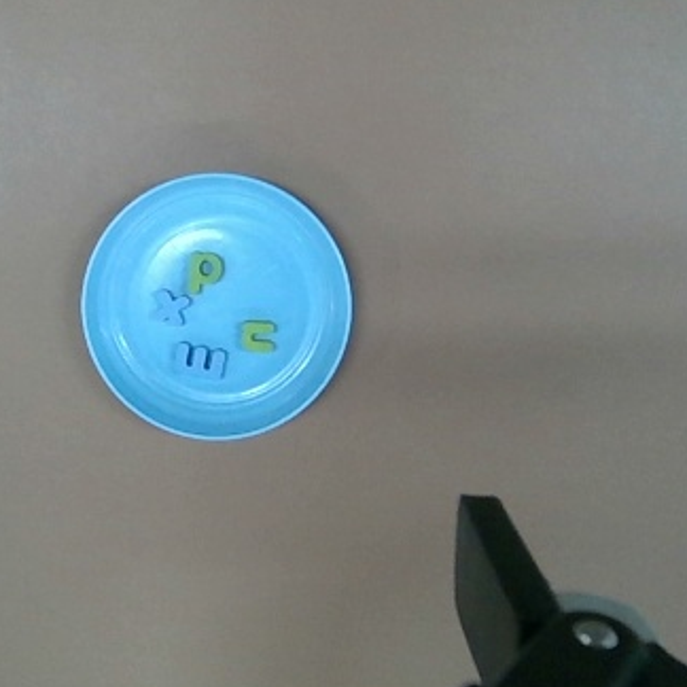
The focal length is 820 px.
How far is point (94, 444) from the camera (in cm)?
64.0
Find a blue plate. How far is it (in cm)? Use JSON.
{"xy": [219, 295], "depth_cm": 62.9}
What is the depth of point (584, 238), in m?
0.634
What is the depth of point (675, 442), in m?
0.645
